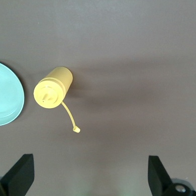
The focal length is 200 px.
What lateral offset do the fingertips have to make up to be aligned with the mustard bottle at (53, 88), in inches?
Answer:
3.8 inches to the left
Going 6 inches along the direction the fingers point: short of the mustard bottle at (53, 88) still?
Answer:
yes
